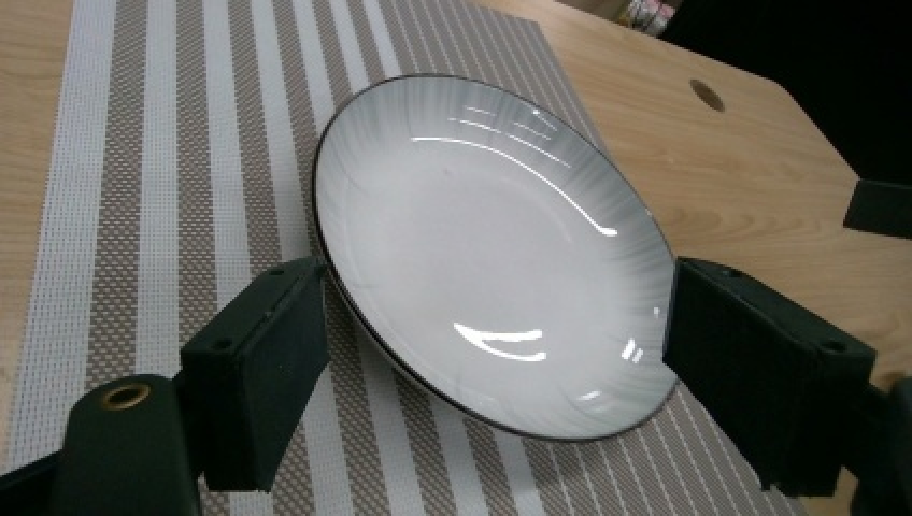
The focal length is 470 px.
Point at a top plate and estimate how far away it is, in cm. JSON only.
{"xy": [495, 248], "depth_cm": 22.6}
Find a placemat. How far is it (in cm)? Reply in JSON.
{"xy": [209, 80], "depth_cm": 20.5}
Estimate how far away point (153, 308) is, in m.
0.15
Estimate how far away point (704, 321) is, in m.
0.09
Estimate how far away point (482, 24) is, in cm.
34.6
